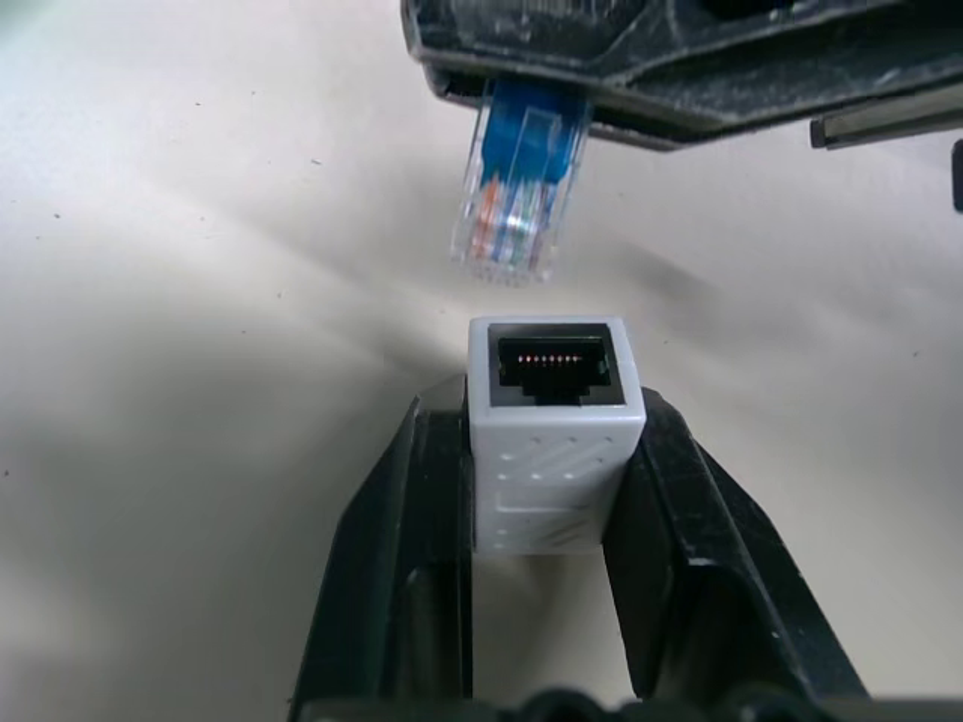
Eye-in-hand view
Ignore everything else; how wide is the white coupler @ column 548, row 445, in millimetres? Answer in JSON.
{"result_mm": 21}
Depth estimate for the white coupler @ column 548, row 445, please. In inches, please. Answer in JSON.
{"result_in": 2.9}
